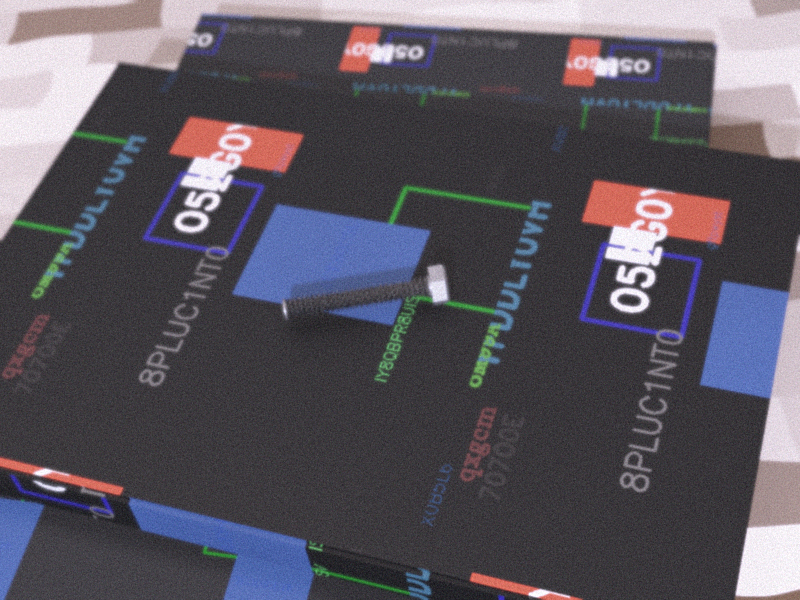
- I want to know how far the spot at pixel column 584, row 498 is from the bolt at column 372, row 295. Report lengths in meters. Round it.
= 0.06
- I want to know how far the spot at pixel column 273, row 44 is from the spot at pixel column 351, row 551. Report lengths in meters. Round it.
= 0.17
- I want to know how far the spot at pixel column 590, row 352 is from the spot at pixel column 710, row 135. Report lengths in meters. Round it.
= 0.10
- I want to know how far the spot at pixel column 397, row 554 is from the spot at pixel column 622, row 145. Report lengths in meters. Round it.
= 0.12
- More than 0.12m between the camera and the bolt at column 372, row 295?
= yes
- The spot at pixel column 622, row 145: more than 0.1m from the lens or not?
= yes
